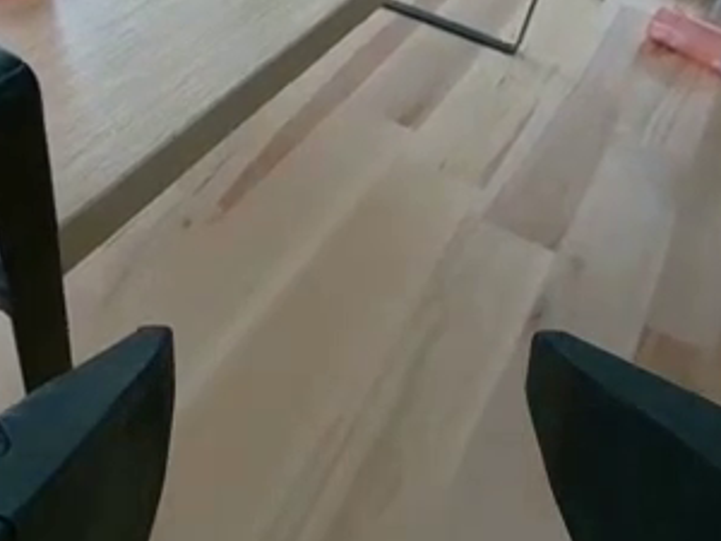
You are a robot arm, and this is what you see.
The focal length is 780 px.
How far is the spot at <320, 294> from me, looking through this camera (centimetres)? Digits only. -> 32
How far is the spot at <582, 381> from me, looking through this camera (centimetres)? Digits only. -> 9
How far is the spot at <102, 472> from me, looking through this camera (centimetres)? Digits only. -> 7
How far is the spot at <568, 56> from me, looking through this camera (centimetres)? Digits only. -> 50
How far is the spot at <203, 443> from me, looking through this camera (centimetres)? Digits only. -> 26
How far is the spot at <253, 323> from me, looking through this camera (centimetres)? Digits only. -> 30
